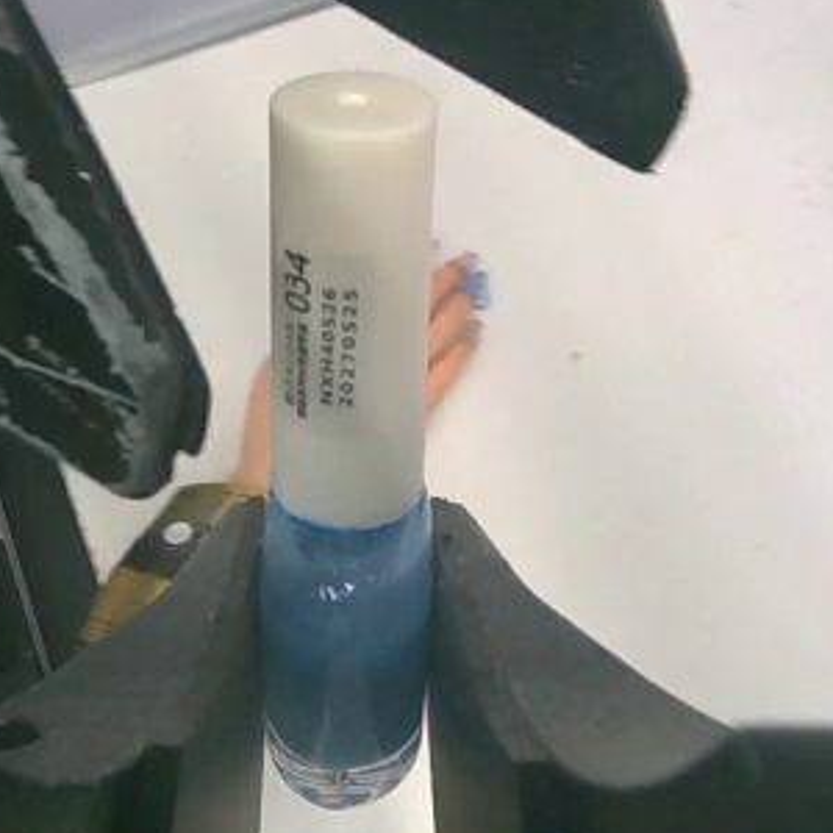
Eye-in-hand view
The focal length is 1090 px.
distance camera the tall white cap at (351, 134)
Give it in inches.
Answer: roughly 3.6 inches
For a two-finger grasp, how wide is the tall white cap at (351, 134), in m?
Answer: roughly 0.014 metres
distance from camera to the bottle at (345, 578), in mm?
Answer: roughly 115 millimetres
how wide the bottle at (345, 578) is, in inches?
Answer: roughly 0.6 inches
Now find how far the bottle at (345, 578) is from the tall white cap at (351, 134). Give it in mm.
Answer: roughly 48 millimetres
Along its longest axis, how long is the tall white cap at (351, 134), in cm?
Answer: roughly 4.5 centimetres
